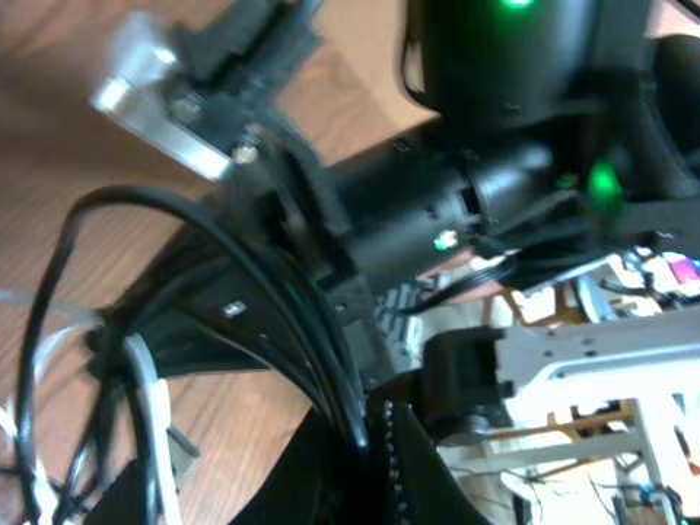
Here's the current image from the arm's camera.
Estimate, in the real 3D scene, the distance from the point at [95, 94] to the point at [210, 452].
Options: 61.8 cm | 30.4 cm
30.4 cm
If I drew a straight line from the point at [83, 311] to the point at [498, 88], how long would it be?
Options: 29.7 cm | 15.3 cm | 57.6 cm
29.7 cm
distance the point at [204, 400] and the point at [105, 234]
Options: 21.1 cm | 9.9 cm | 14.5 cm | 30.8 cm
14.5 cm
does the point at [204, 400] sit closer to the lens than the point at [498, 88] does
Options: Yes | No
No
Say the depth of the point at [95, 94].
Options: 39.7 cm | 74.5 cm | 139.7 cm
39.7 cm
